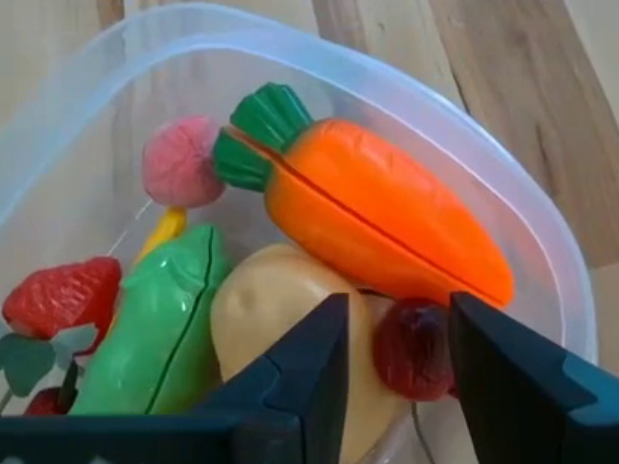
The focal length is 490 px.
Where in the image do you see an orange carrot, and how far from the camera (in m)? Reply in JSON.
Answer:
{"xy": [380, 212], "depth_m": 0.111}

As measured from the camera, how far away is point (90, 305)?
134 millimetres

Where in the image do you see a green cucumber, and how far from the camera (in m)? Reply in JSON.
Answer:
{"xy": [157, 338], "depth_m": 0.123}

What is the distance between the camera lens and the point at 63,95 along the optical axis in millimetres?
231

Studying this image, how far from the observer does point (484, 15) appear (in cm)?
17.0

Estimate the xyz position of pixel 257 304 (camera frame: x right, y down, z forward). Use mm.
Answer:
(-12, 17, 117)

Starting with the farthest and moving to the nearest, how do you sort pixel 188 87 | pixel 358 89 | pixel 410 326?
pixel 188 87, pixel 358 89, pixel 410 326

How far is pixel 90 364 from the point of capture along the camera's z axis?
5.02 inches

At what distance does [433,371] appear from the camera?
107 millimetres

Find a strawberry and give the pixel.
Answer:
(62, 299)

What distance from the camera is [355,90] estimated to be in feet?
0.574

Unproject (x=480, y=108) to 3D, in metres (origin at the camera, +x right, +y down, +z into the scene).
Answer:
(0.058, -0.042, 0.162)

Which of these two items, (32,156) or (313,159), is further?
(32,156)

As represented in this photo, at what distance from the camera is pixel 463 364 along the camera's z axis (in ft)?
0.302

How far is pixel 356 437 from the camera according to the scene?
4.63 inches

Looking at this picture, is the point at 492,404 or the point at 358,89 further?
the point at 358,89

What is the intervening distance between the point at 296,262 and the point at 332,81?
8.9cm

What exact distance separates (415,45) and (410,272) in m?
0.103

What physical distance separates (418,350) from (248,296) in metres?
0.042

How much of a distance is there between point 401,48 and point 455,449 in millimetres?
138
